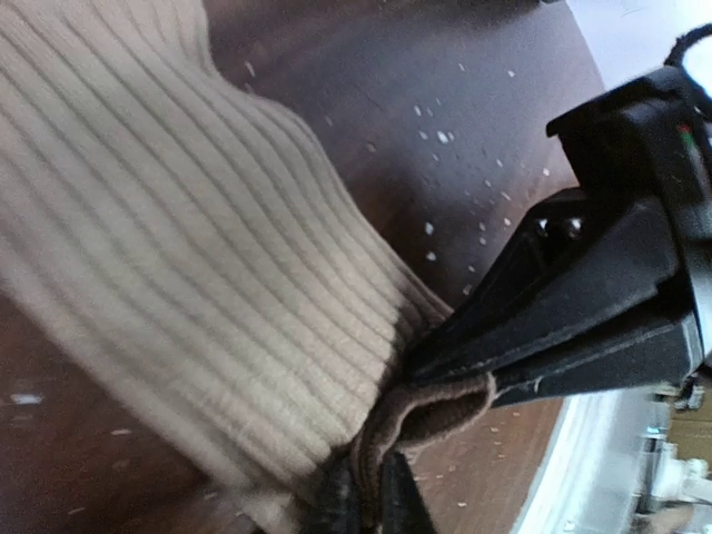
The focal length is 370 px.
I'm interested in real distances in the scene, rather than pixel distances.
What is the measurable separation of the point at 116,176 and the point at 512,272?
117mm

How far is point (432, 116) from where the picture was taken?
0.460ft

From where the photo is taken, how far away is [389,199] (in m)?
0.121

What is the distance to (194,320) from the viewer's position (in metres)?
0.078

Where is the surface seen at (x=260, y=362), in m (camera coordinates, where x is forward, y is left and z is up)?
(0.086, 0.025, -0.020)

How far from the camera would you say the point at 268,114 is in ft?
0.303

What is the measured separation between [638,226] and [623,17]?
0.598m

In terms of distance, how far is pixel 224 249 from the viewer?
0.273 ft

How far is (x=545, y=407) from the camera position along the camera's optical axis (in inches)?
7.65

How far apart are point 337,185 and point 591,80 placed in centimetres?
45.9

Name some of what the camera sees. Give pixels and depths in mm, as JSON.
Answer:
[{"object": "sock", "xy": [200, 256], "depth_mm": 80}]

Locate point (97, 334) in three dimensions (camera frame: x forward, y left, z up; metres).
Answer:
(0.064, 0.056, -0.012)

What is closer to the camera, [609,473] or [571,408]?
[571,408]

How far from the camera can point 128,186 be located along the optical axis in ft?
0.228

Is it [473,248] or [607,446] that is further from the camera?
[607,446]

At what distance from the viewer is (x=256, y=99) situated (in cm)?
9.1

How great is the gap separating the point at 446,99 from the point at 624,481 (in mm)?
550

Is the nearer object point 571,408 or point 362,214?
point 362,214
